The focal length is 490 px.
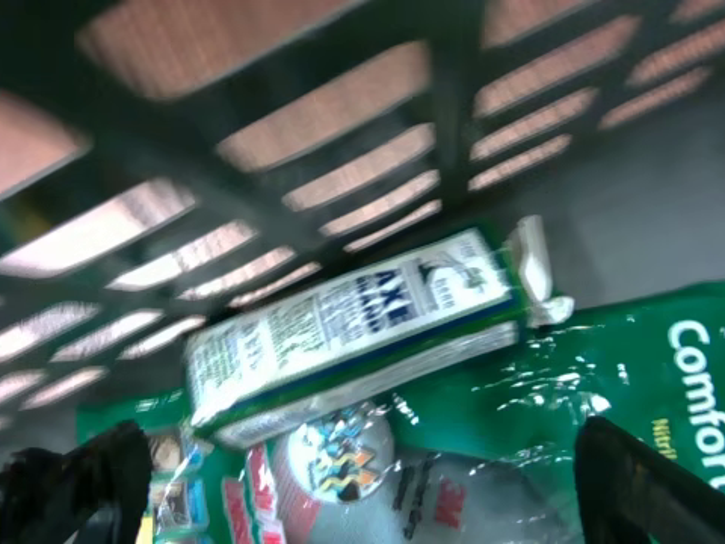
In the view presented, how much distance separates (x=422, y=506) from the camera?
139 mm

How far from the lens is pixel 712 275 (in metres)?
0.134

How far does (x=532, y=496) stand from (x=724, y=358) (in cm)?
6.4

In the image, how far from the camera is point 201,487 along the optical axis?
148 millimetres

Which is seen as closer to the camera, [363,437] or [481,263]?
[481,263]

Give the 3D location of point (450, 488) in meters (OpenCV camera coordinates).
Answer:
(0.025, 0.061, 0.138)

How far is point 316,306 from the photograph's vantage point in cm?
12.5

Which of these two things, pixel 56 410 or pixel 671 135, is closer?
pixel 671 135

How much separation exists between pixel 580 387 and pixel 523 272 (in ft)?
0.137

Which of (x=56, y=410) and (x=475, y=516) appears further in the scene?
(x=56, y=410)

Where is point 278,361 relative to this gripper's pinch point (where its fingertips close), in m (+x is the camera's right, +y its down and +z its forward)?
(-0.020, -0.012, 0.026)

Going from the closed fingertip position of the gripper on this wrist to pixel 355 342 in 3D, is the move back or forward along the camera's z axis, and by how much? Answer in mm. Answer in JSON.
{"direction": "forward", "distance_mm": 25}

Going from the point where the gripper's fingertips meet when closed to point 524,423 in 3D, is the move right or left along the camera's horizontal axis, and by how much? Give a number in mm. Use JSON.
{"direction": "right", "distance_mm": 46}

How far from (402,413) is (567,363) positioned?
0.048 meters

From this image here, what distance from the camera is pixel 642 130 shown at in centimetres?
13.9

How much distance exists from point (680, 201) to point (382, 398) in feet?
0.333

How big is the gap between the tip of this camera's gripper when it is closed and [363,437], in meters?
0.048

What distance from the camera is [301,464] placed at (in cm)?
14.3

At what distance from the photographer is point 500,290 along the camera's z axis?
0.117 m

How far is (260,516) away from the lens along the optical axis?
0.144 meters

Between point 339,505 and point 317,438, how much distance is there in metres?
0.020

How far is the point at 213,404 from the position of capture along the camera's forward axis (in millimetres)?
122

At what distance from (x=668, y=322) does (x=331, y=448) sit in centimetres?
10.1

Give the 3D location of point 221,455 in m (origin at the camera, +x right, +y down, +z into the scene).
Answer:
(-0.043, 0.055, 0.147)

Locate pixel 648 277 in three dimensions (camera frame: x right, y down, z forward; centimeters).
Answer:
(8.1, 0.1, 13.7)
